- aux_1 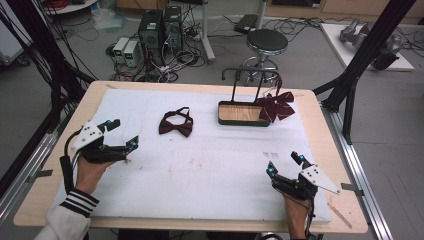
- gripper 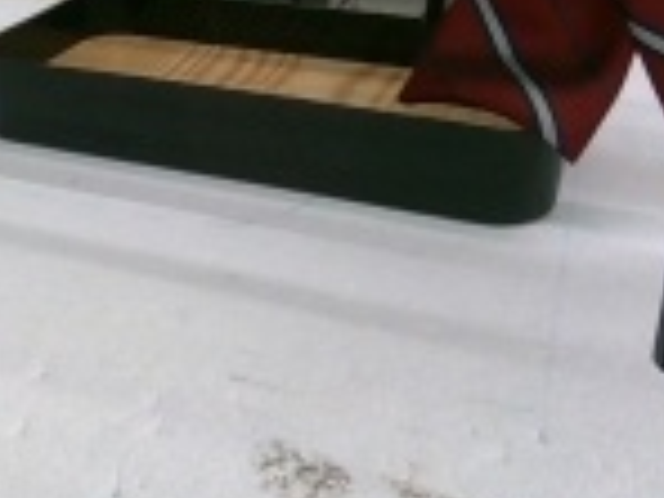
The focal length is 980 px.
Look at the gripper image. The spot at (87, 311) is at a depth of 24.1cm.
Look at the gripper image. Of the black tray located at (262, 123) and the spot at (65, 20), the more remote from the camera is the spot at (65, 20).
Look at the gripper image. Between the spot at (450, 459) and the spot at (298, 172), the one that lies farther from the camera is the spot at (298, 172).
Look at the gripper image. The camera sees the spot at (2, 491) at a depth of 18.7cm.
